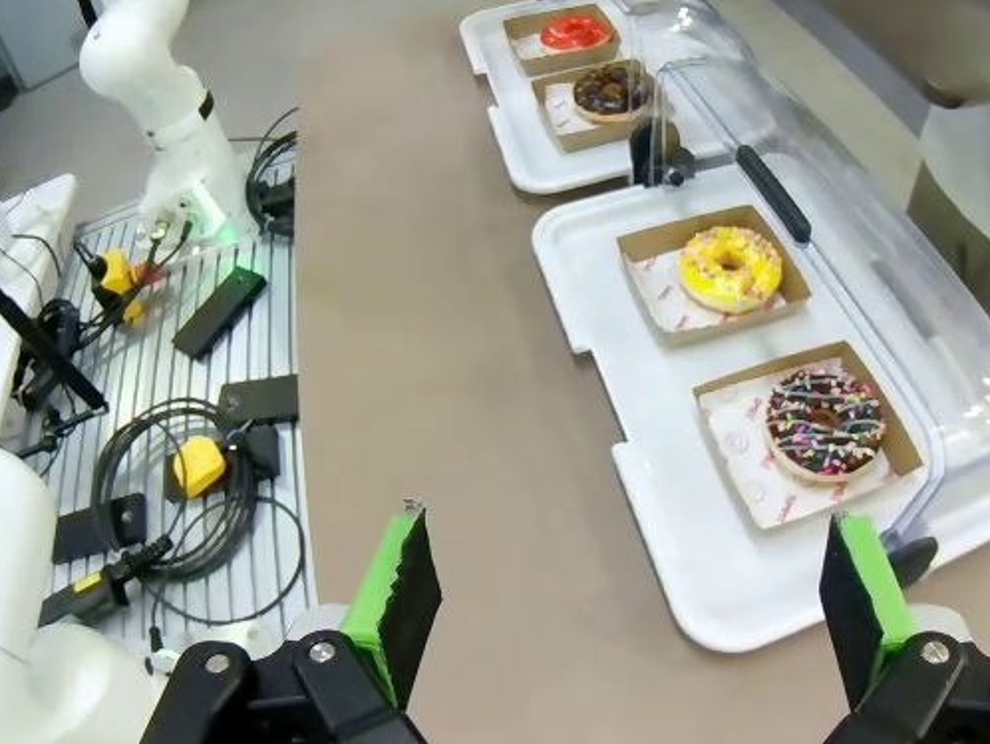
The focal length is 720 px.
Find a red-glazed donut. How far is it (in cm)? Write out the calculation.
Location: (573, 32)
Edges: (543, 31), (611, 31)
Apparent span = 611 - 543 = 68 px
Physical span ≈ 9.3 cm
Depth = focal length · physical span / apparent span = 720 · 9.3 / 68 = 98.5 cm
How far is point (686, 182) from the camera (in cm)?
73.7
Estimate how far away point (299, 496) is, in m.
0.72
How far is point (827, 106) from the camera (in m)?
2.34
